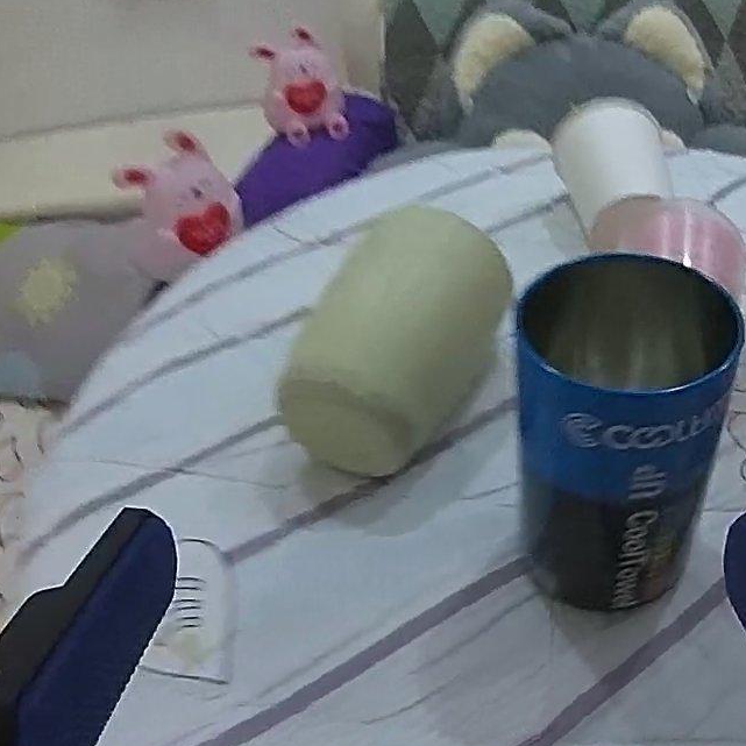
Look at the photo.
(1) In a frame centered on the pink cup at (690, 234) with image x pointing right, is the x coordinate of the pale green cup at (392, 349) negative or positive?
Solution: negative
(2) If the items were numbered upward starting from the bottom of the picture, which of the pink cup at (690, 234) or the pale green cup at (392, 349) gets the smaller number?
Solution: the pale green cup
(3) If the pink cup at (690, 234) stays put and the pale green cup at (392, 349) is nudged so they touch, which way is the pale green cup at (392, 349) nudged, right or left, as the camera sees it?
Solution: right
